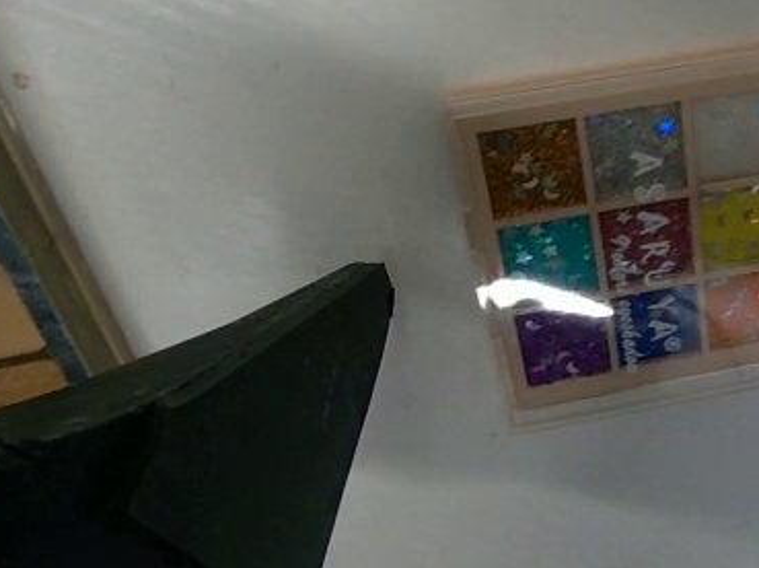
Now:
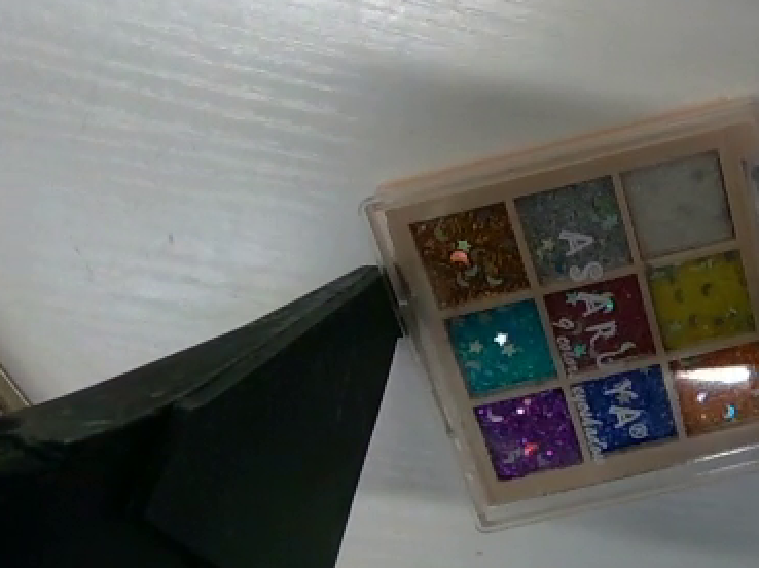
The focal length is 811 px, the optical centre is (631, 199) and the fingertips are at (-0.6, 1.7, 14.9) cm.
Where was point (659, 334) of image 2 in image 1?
[700, 255]
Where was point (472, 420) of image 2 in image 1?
[511, 328]
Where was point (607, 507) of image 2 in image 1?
[630, 413]
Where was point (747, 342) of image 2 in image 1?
out of view
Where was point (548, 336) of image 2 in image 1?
[597, 251]
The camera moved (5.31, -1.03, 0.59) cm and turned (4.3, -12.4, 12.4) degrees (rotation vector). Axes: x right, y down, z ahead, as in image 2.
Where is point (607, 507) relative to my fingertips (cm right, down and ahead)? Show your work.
In image 1: (630, 413)
Lens distortion: small
Corrected for the turn = (630, 413) rotated by (-4.3, 12.4, -12.4) degrees = (865, 462)
Parallax in x = 865 - 607 = 258 px
Pixels from centre = 865 - 631 = 234 px
Depth = (focal length * move right - pixels from centre * move ahead) / parallax = (811 * 5.31 - 234 * 0.59) / 258 = (4306.41 - 138.06) / 258 = 4168.35 / 258 = 16.2 cm
Right of the camera = (x - centre x) * depth / focal length = (607 - 631) * 16.2 / 811 = -0.5 cm
Down from the camera = (y - centre y) * depth / focal length = (507 - 199) * 16.2 / 811 = 6.2 cm
Offset = (right, down, depth) - fingertips = (-0.5, 6.2, 16.2) - (-0.6, 1.7, 14.9) = (0.1, 4.5, 1.3) cm
Between the fingers? no
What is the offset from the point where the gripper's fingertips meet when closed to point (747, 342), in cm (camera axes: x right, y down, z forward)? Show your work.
In image 1: out of view, so can't triangulate
Depth by eye ≈ 15.5 cm
Right of the camera = (x - centre x) * depth / focal length = (747 - 631) * 15.5 / 811 = 2.2 cm
Down from the camera = (y - centre y) * depth / focal length = (342 - 199) * 15.5 / 811 = 2.7 cm
Offset = (right, down, depth) - fingertips = (2.2, 2.7, 15.5) - (-0.6, 1.7, 14.9) = (2.8, 1.0, 0.6) cm
Between the fingers? maybe
